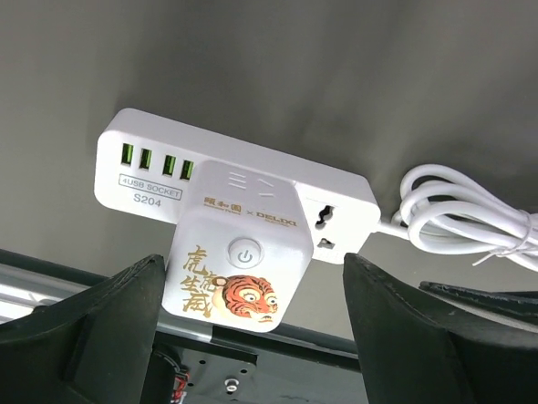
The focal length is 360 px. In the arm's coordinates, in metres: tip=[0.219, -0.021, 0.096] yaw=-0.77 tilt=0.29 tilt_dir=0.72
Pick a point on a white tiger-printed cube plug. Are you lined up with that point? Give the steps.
White tiger-printed cube plug: at (241, 254)
Going straight down, the gripper lands at: (253, 262)
Error right in the picture ≈ -0.005 m
Error up in the picture ≈ 0.005 m
Picture right, in the arm's axes = (cos(yaw), sin(yaw)) = (cos(-0.77), sin(-0.77)) = (0.718, -0.696)
Picture up, in the arm's axes = (-sin(yaw), cos(yaw)) = (0.696, 0.718)
Move = error right * picture right + error up * picture up = -0.005 * (0.718, -0.696) + 0.005 * (0.696, 0.718) = (0.000, 0.007) m
New position = tip + move = (0.219, -0.021) + (0.000, 0.007) = (0.219, -0.014) m
Length of the move = sqrt(0.000^2 + 0.007^2) = 0.007 m
Lined up (within 0.02 m)? 0.007 < 0.02, so yes
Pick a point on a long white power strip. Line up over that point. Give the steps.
Long white power strip: at (150, 152)
Going straight down, the gripper lands at: (253, 262)
Error right in the picture ≈ -0.053 m
Error up in the picture ≈ 0.024 m
Picture right, in the arm's axes = (cos(yaw), sin(yaw)) = (cos(-0.77), sin(-0.77)) = (0.718, -0.696)
Picture up, in the arm's axes = (-sin(yaw), cos(yaw)) = (0.696, 0.718)
Move = error right * picture right + error up * picture up = -0.053 * (0.718, -0.696) + 0.024 * (0.696, 0.718) = (-0.021, 0.054) m
New position = tip + move = (0.219, -0.021) + (-0.021, 0.054) = (0.198, 0.033) m
Length of the move = sqrt((-0.021)^2 + 0.054^2) = 0.058 m
Lined up before the move (within 0.02 m)? 0.058 >= 0.02, so no
